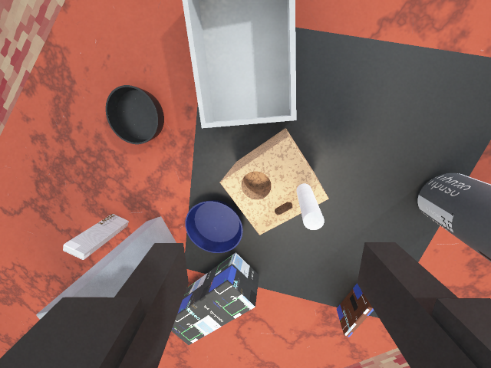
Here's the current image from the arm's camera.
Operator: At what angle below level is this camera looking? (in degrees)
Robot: 69 degrees
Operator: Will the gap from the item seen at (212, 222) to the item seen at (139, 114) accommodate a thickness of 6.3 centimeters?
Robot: yes
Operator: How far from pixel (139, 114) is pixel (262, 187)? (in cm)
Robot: 17.0 centimeters
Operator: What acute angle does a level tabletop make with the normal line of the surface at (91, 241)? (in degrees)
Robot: 0 degrees
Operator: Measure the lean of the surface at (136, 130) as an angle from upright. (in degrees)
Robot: 90 degrees
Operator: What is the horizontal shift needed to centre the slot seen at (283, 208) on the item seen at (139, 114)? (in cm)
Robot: 18.3 centimeters
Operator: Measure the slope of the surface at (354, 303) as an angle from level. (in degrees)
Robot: 90 degrees
